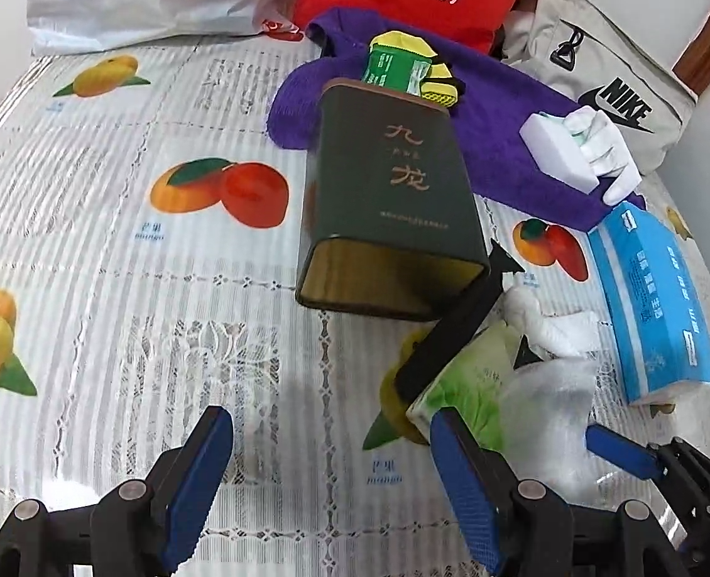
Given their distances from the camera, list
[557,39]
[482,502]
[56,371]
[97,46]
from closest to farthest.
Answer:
[482,502]
[56,371]
[97,46]
[557,39]

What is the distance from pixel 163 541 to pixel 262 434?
0.100 m

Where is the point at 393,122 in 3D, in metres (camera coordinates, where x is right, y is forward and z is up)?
(0.021, 0.189, 0.088)

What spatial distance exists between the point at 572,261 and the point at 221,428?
293 mm

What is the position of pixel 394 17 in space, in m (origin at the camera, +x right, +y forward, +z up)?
(0.048, 0.343, 0.296)

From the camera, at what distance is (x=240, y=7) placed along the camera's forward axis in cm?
27.7

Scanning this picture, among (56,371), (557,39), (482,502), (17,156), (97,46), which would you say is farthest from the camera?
(557,39)

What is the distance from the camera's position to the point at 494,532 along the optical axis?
0.215 feet

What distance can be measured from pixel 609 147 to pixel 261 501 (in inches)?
17.35

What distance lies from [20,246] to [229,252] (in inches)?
5.19

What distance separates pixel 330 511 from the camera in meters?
0.148

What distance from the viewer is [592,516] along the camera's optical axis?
2.59 inches

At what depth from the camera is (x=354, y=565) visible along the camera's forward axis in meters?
0.139

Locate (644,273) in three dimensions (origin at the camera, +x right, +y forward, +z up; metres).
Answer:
(0.223, 0.235, 0.016)

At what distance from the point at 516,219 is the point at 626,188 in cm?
17.1

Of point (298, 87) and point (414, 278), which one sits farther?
point (298, 87)

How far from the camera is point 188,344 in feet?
0.552

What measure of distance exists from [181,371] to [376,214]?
11.1cm

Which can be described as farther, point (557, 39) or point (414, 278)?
point (557, 39)

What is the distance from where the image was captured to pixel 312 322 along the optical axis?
193 millimetres

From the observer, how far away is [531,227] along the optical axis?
0.932 ft

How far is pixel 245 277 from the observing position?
0.193 metres

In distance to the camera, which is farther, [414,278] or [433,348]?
[433,348]
